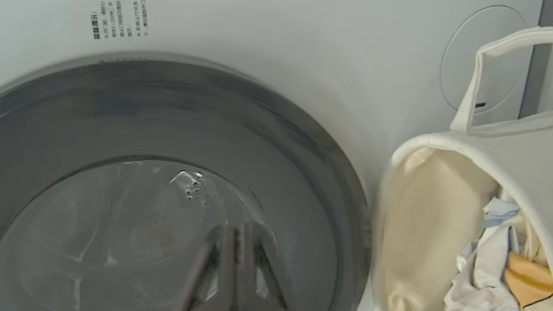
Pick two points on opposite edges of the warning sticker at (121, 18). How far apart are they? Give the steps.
Physical span ~ 4.7 cm
Opposite edges: (90, 21), (148, 17)
Apparent span = sqrt((148 - 90)**2 + (21 - 17)**2) = 58 px
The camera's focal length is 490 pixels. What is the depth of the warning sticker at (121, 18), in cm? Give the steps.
Depth = focal length * physical span / apparent span = 490 * 4.7 / 58 = 39.7 cm
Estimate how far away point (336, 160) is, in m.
0.455
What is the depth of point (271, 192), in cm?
47.1
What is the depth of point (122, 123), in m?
0.418
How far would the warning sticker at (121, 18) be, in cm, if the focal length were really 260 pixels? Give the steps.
Depth = focal length * physical span / apparent span = 260 * 4.7 / 58 = 21.1 cm
